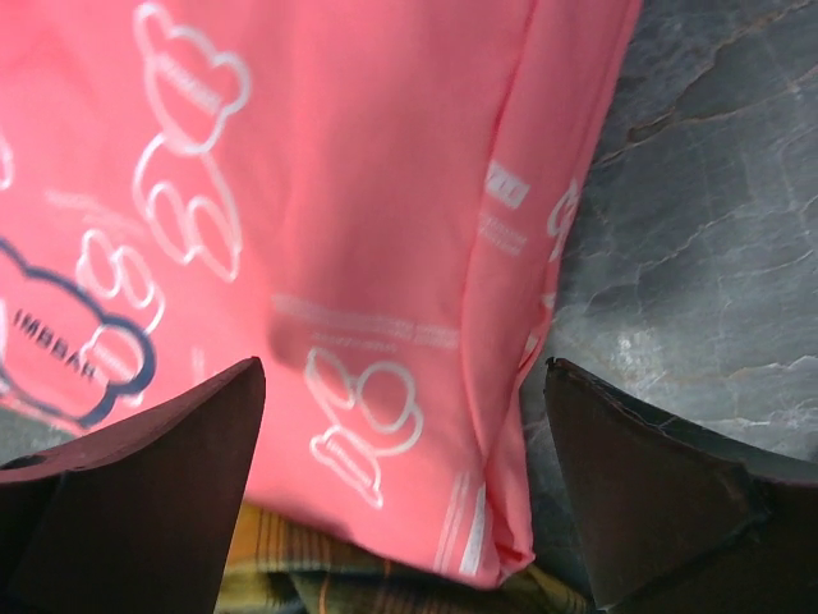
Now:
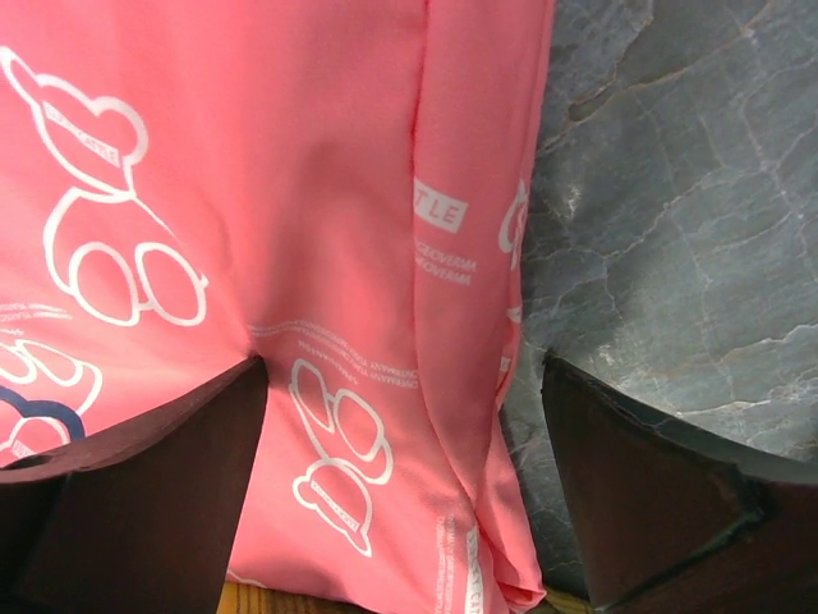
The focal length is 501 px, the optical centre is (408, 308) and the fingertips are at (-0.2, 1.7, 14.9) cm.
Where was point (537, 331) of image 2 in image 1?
[568, 322]
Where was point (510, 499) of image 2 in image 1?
[516, 466]
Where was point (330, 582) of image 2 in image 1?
[338, 527]
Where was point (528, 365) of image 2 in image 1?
[554, 352]
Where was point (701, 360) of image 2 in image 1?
[711, 373]
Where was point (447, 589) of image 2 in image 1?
[451, 537]
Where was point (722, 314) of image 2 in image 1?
[737, 333]
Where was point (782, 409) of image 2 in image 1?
[780, 433]
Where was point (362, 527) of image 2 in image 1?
[374, 484]
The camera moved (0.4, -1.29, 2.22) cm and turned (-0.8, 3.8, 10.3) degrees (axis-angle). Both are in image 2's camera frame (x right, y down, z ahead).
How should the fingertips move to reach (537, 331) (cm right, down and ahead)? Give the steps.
Same point in image 1: (568, 322)
Lens distortion: small
With the camera's turn undone = (568, 322) rotated by (0.8, -3.8, -10.3) degrees = (532, 289)
Shift in y = 289 − 331 = -42 px
Pixels from centre = 289 − 308 = -19 px
Depth = (focal length × move down − pixels from centre × move ahead) ÷ shift = (501 × (-1.29) − (-19) × 2.22) ÷ (-42) = (-646.29 − (-42.18)) ÷ (-42) = -604.11 ÷ (-42) = 14.4 cm
Right of the camera = (x − centre x) × depth ÷ focal length = (537 − 408) × 14.4 ÷ 501 = 3.7 cm
Down from the camera = (y − centre y) × depth ÷ focal length = (331 − 308) × 14.4 ÷ 501 = 0.7 cm
From the fingertips = (right, down, depth) − fingertips = (3.7, 0.7, 14.4) − (-0.2, 1.7, 14.9) = (3.9, -1.0, -0.5) cm
Is that point where the fingertips would close? maybe
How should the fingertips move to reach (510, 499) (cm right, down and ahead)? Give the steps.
Same point in image 1: (516, 466)
Lens distortion: small
With the camera's turn undone = (516, 466) rotated by (0.8, -3.8, -10.3) degrees = (507, 438)
Shift in y = 438 − 499 = -61 px
Pixels from centre = 438 − 308 = 130 px
Depth = (focal length × move down − pixels from centre × move ahead) ÷ shift = (501 × (-1.29) − 130 × 2.22) ÷ (-61) = (-646.29 − 288.6) ÷ (-61) = -934.89 ÷ (-61) = 15.3 cm
Right of the camera = (x − centre x) × depth ÷ focal length = (510 − 408) × 15.3 ÷ 501 = 3.1 cm
Down from the camera = (y − centre y) × depth ÷ focal length = (499 − 308) × 15.3 ÷ 501 = 5.8 cm
From the fingertips = (right, down, depth) − fingertips = (3.1, 5.8, 15.3) − (-0.2, 1.7, 14.9) = (3.3, 4.1, 0.4) cm
Is that point where the fingertips would close? no
